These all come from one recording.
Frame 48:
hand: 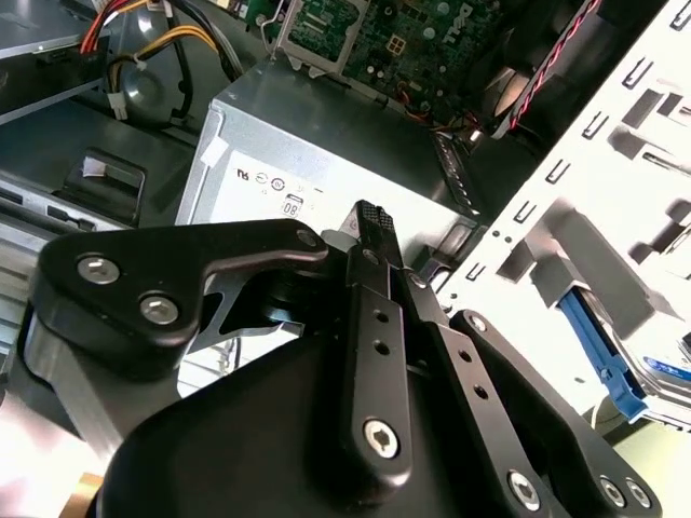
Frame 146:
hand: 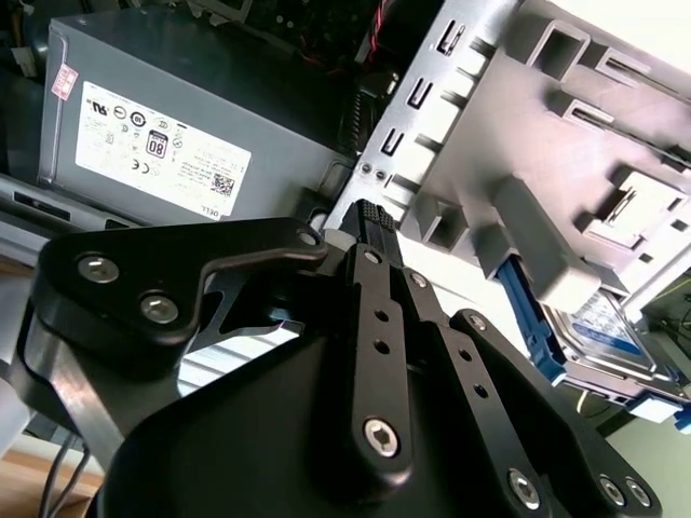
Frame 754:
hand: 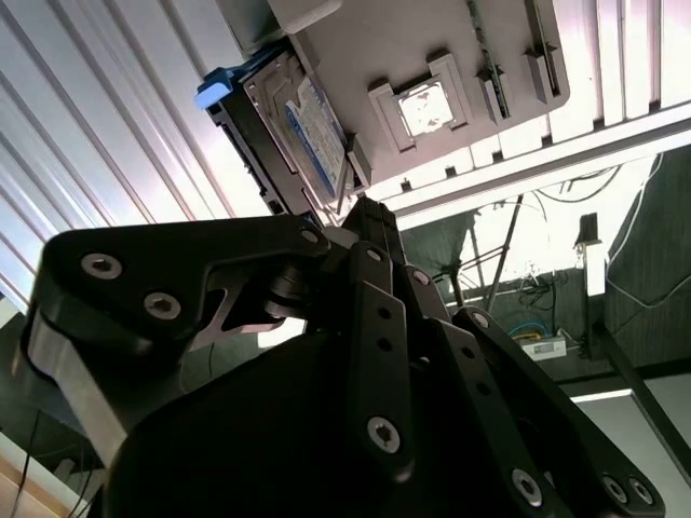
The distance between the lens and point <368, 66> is thirty-one centimetres.
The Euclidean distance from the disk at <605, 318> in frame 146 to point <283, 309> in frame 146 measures thirty-one centimetres.
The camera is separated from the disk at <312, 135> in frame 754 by twenty-five centimetres.
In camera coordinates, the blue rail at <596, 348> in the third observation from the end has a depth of thirty-three centimetres.
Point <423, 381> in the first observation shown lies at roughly nine centimetres from the camera.
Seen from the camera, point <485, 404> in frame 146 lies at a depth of eight centimetres.
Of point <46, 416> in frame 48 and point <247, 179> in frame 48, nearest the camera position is point <46, 416> in frame 48.
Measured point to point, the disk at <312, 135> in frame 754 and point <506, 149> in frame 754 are eighteen centimetres apart.
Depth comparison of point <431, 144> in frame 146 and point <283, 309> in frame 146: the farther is point <431, 144> in frame 146.
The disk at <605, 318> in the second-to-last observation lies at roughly thirty-three centimetres from the camera.
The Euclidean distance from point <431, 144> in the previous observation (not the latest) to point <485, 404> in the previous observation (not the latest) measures thirty centimetres.
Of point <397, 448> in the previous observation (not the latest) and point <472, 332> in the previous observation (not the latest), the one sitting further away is point <472, 332> in the previous observation (not the latest).
